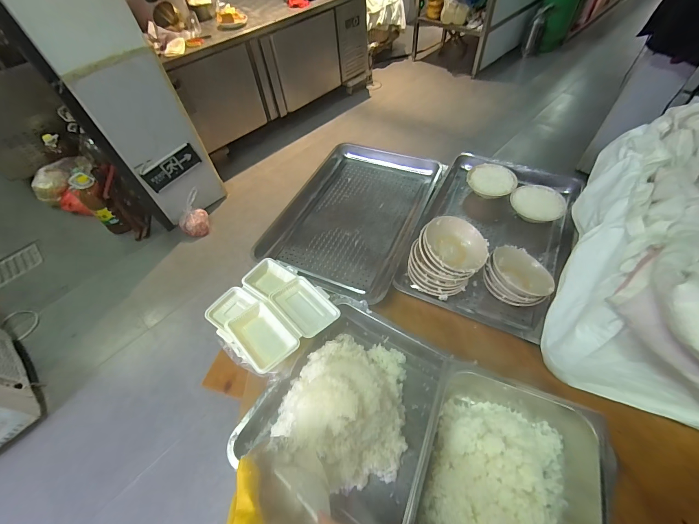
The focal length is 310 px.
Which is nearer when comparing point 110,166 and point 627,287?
point 627,287

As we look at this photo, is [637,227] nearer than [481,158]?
Yes

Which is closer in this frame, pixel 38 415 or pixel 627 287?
pixel 627 287

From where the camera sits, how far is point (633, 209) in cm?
54.2

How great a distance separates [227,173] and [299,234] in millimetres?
1853

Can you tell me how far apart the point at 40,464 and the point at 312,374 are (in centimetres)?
156.7

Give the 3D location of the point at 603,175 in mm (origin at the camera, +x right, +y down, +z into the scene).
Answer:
(593, -201, 719)

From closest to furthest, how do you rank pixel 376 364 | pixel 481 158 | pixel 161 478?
pixel 376 364 < pixel 481 158 < pixel 161 478

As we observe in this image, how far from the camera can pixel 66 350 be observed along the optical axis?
5.383ft

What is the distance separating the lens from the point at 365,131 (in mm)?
2672

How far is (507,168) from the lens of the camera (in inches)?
38.78

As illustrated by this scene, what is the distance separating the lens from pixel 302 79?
255.4 cm

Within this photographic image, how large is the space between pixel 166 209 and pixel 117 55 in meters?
0.848

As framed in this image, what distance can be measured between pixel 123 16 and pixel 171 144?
23.46 inches

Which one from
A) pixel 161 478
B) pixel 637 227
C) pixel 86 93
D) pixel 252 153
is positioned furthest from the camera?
pixel 252 153

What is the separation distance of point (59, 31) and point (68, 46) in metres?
0.055

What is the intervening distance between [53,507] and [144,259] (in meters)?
1.255

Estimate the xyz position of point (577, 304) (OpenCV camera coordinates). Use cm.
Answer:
(43.7, 8.2, 59.0)

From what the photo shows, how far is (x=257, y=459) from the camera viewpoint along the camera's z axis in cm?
48.6

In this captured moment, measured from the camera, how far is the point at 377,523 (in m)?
0.544

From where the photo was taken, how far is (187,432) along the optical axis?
1339mm

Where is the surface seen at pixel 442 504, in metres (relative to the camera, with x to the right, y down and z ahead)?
(0.157, 0.410, 0.520)

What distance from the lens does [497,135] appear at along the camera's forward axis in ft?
8.125
